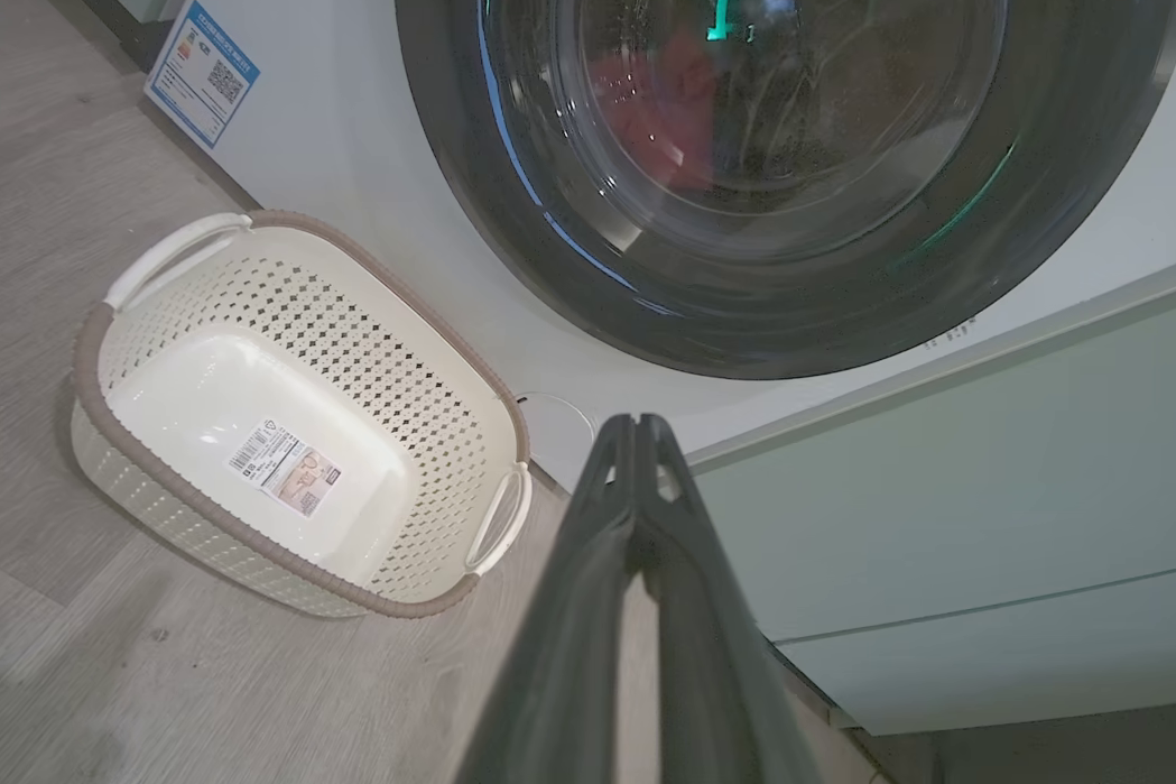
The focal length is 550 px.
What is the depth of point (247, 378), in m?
0.473
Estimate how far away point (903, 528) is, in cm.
64.3
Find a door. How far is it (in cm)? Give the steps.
Position in the image: (1057, 201)
Opposite edges: (447, 178), (1114, 178)
Span in the image = 1114 - 447 = 667 px
Real span ≈ 46.4 cm
Depth = focal length · real span / span in the image = 550 · 46.4 / 667 = 38.3 cm
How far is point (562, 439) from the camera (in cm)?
64.9
